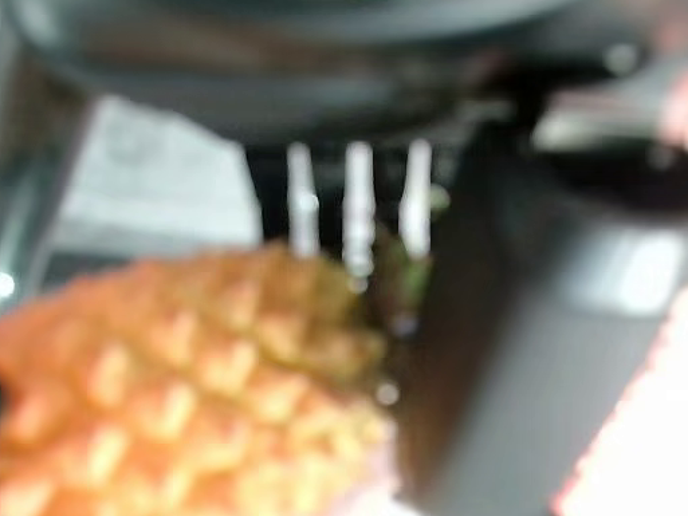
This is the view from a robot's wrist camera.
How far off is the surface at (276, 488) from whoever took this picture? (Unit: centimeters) Approx. 9.5 centimeters
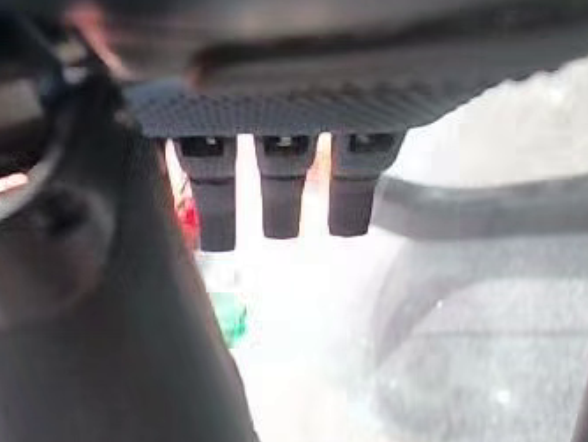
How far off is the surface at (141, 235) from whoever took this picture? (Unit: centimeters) Approx. 5.9 centimeters
